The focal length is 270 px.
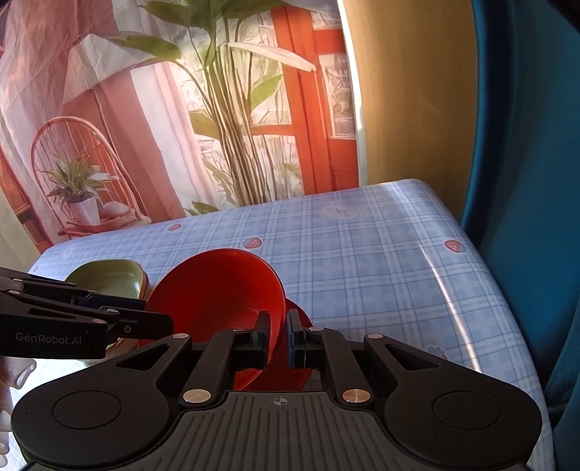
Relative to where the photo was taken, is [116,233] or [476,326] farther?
[116,233]

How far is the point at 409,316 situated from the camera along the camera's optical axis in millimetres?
237

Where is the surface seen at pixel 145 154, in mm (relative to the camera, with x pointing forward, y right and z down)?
(515, -298, -215)

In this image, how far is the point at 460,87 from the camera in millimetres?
359

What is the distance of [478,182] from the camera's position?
411mm

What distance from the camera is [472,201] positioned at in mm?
446

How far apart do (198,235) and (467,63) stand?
593 mm

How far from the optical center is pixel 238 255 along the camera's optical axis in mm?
189

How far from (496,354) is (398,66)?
48.4 centimetres

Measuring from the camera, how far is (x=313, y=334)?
0.315ft

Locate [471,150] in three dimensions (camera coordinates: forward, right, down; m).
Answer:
(0.421, 0.386, -0.208)

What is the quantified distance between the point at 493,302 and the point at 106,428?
0.311 metres

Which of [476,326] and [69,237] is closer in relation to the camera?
[476,326]

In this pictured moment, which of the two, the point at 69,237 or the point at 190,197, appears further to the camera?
the point at 69,237

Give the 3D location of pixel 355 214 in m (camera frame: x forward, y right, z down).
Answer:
(0.383, 0.108, -0.055)

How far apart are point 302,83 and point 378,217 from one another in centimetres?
25.0

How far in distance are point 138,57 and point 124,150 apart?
218mm

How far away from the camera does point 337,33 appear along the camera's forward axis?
315mm

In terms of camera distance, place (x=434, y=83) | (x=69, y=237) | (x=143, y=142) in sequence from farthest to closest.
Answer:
(x=69, y=237), (x=143, y=142), (x=434, y=83)

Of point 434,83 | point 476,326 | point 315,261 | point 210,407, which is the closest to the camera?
point 210,407

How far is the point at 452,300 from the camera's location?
23.4 cm

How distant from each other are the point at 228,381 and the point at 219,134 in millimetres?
488

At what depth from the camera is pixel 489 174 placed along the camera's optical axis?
37.9 centimetres
